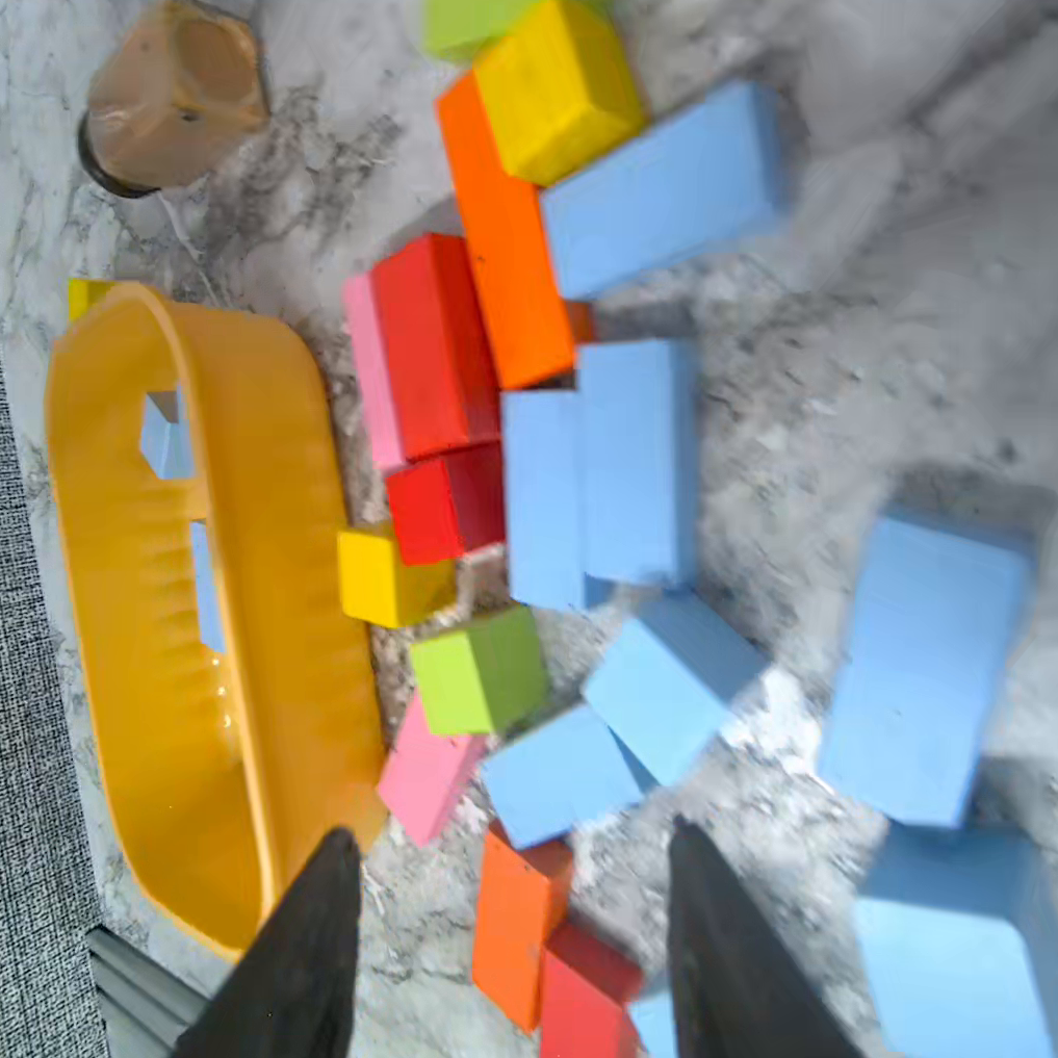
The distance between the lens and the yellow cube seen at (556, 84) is 17.3 cm.
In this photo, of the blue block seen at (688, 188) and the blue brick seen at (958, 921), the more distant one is the blue block.
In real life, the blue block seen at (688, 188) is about 6.3 cm long.
